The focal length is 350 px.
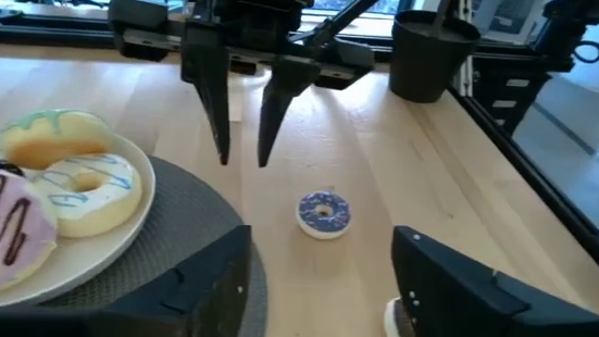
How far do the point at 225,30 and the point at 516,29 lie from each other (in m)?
2.529

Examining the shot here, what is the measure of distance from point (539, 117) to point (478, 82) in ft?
6.137

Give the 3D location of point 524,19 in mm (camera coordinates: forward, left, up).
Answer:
(2183, -1367, 908)

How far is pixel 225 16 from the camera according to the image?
0.240m

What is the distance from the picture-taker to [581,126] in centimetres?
211.6

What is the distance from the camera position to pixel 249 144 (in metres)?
0.400

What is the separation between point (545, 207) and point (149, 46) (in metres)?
0.407

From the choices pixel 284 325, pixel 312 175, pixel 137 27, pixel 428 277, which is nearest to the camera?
pixel 428 277

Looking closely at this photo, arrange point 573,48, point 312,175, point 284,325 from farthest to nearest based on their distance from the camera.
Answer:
point 573,48
point 312,175
point 284,325

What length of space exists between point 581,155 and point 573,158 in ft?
0.220

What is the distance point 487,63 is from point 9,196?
0.695m

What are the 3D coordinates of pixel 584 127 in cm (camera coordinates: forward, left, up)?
(210.7, -168.4, 24.0)

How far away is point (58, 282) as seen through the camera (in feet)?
0.770

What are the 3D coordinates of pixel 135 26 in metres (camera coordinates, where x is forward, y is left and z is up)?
(0.219, 0.102, 0.088)

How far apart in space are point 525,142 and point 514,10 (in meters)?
0.845

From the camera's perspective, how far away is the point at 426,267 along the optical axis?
0.277 feet

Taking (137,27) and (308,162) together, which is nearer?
(137,27)

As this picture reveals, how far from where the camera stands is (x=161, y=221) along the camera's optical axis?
30.0 centimetres

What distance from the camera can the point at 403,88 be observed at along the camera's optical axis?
1.689 feet

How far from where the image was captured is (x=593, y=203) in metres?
1.565

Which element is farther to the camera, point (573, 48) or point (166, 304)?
point (573, 48)

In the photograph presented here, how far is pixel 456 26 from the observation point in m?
0.514
